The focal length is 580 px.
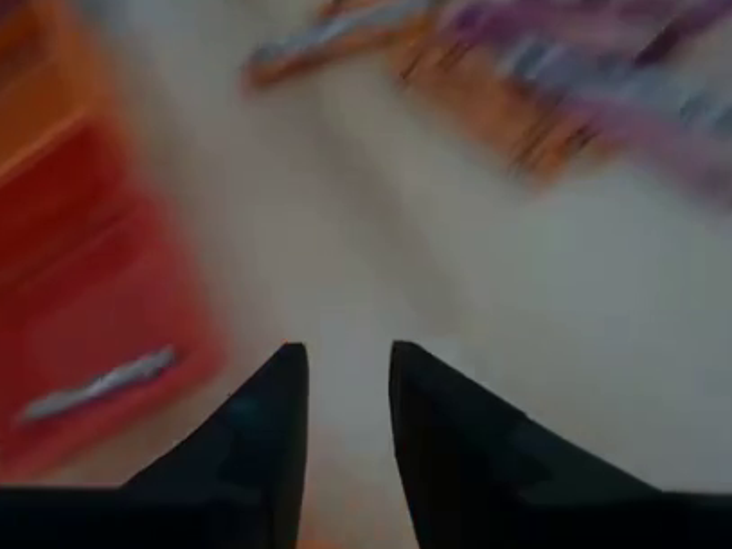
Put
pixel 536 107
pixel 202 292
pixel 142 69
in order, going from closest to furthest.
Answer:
1. pixel 536 107
2. pixel 202 292
3. pixel 142 69

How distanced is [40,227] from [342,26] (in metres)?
0.17

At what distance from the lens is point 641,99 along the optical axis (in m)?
0.22

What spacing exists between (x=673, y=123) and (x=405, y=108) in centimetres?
9.7

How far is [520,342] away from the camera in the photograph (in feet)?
0.71

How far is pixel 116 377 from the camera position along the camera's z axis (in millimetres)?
248

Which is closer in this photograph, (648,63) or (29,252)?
(648,63)

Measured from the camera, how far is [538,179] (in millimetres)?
228

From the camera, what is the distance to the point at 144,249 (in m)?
0.26

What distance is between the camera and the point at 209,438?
0.218ft

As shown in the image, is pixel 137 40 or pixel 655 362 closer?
pixel 655 362

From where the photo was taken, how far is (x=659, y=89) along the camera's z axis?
0.22 m

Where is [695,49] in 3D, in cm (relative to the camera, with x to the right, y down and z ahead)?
(11.8, -8.1, 22.4)

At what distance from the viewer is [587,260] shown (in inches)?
8.60

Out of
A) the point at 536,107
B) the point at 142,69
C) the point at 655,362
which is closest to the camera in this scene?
the point at 655,362

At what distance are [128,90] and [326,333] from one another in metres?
0.17

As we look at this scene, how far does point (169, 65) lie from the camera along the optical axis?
28.4 cm

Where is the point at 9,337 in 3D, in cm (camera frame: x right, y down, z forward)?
(-17.7, 3.2, 27.2)

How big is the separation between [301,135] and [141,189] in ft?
0.27

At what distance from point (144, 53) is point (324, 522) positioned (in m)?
0.24

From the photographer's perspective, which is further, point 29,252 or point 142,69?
point 142,69

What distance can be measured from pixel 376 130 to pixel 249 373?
4.52 inches

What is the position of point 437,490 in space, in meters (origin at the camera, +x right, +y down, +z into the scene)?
(0.010, 0.030, 0.085)
